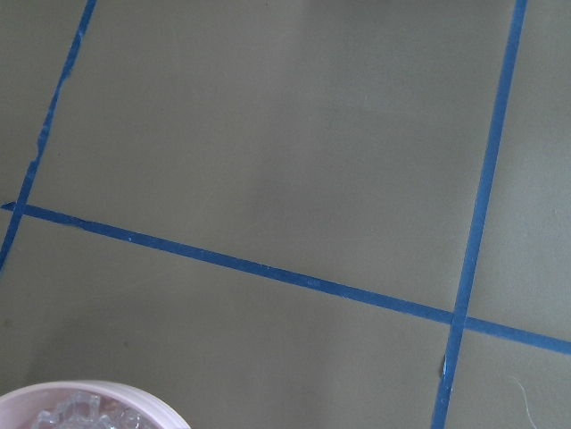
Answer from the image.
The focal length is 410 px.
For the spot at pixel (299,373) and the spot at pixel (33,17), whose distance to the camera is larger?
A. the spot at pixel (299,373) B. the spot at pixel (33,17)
B
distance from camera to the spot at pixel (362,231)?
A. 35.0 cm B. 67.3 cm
A
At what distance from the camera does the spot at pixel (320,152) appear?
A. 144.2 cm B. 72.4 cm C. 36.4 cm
C
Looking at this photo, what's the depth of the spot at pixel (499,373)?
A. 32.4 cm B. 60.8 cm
A
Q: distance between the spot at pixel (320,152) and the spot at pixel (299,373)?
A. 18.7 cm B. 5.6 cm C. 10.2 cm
A
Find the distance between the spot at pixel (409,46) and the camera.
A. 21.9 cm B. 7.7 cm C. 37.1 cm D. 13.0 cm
C
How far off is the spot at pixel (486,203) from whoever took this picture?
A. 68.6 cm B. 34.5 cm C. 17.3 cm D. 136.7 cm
B
